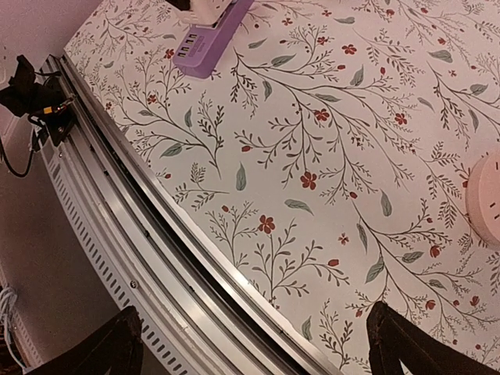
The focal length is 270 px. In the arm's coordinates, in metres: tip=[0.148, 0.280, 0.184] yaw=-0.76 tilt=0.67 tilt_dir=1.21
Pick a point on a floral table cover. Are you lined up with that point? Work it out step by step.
Floral table cover: at (322, 155)
Spot straight below the gripper: (304, 265)
Gap right in the picture ≈ 0.024 m
Gap up in the picture ≈ 0.111 m
Picture right, in the arm's axes = (cos(yaw), sin(yaw)) = (cos(-0.76), sin(-0.76)) = (0.725, -0.689)
Picture up, in the arm's axes = (-sin(yaw), cos(yaw)) = (0.689, 0.725)
Move = gap right × picture right + gap up × picture up = 0.024 × (0.725, -0.689) + 0.111 × (0.689, 0.725) = (0.094, 0.064) m
Goal = tip + move = (0.148, 0.280) + (0.094, 0.064) = (0.242, 0.344) m
Length of the move = √(0.094² + 0.064²) = 0.114 m
Lined up (within 0.02 m)? 0.114 ≥ 0.02, so no
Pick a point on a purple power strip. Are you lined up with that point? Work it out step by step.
Purple power strip: at (198, 54)
Spot straight below the gripper: (304, 265)
Gap right in the picture ≈ -0.108 m
Gap up in the picture ≈ 0.250 m
Picture right, in the arm's axes = (cos(yaw), sin(yaw)) = (cos(-0.76), sin(-0.76)) = (0.725, -0.689)
Picture up, in the arm's axes = (-sin(yaw), cos(yaw)) = (0.689, 0.725)
Move = gap right × picture right + gap up × picture up = -0.108 × (0.725, -0.689) + 0.250 × (0.689, 0.725) = (0.094, 0.256) m
Goal = tip + move = (0.148, 0.280) + (0.094, 0.256) = (0.242, 0.536) m
Length of the move = √(0.094² + 0.256²) = 0.273 m
Lined up (within 0.02 m)? 0.273 ≥ 0.02, so no
